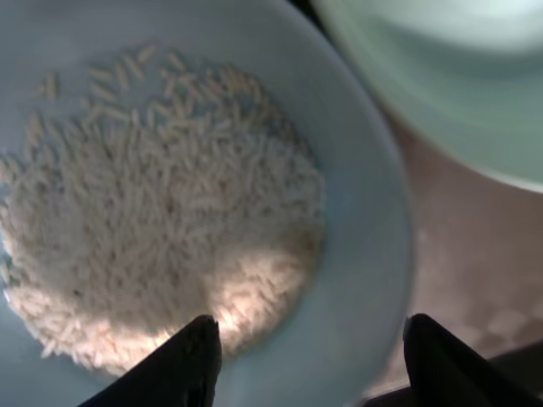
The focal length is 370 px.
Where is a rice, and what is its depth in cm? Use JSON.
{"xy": [160, 221], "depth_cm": 10.8}
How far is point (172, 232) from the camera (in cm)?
10.9
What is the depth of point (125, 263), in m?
0.111
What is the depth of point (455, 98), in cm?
10.4
